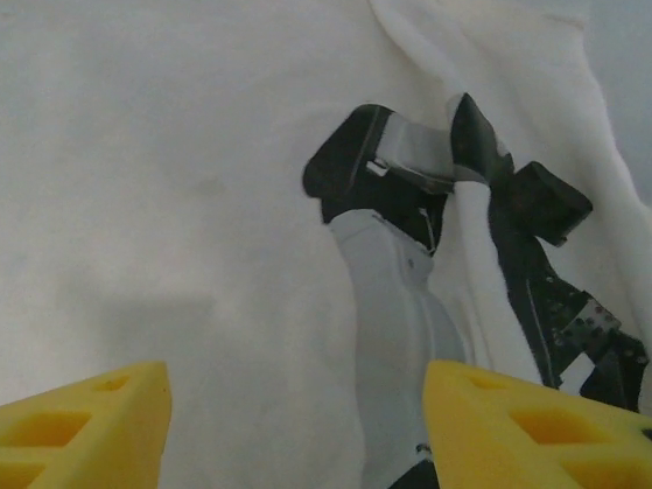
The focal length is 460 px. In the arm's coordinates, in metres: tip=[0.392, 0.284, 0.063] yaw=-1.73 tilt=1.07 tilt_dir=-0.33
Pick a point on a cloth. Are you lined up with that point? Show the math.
Cloth: pixel (131, 91)
Going straight down, the gripper lands at: (249, 422)
Error right in the image ≈ -0.055 m
Error up in the image ≈ 0.120 m
Image right, in the arm's axes = (cos(yaw), sin(yaw)) = (cos(-1.73), sin(-1.73)) = (-0.159, -0.987)
Image up, in the arm's axes = (-sin(yaw), cos(yaw)) = (0.987, -0.159)
Move = error right · image right + error up · image up = -0.055 · (-0.159, -0.987) + 0.120 · (0.987, -0.159) = (0.127, 0.035) m
New position = tip + move = (0.392, 0.284) + (0.127, 0.035) = (0.519, 0.319) m
Length of the move = √(0.127² + 0.035²) = 0.132 m
Lined up (within 0.02 m)? 0.132 ≥ 0.02, so no
